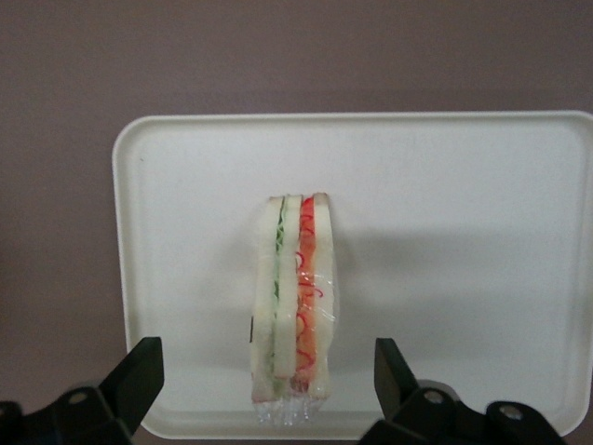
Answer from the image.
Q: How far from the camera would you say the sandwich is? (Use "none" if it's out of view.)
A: 0.209 m
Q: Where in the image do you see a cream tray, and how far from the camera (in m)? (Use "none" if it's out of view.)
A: (445, 241), 0.282 m
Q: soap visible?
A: No
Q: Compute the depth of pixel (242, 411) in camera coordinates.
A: 0.303 m
